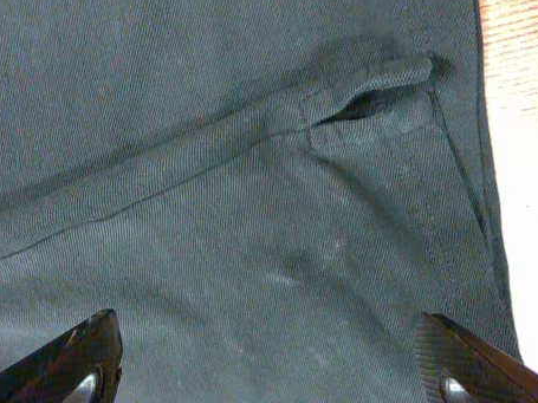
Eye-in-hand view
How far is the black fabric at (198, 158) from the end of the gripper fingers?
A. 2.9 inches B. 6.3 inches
A
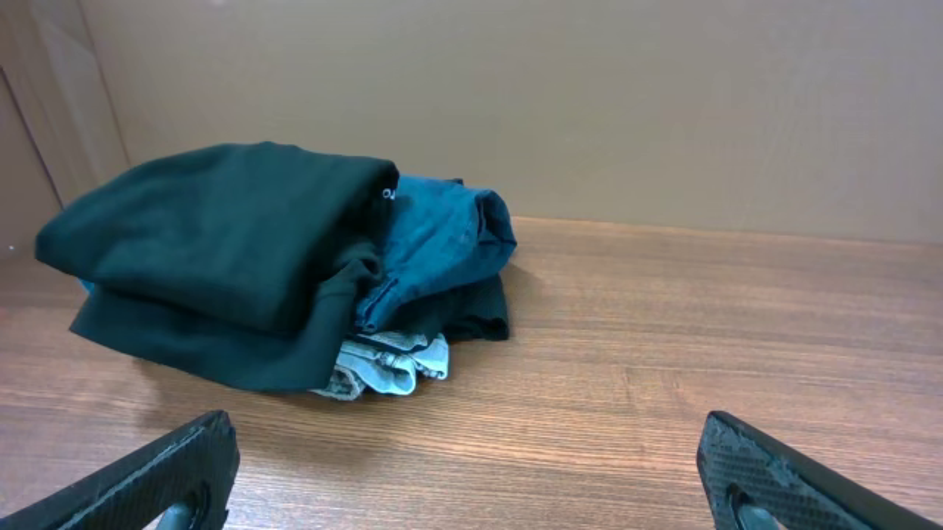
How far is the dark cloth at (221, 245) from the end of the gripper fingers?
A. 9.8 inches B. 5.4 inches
A
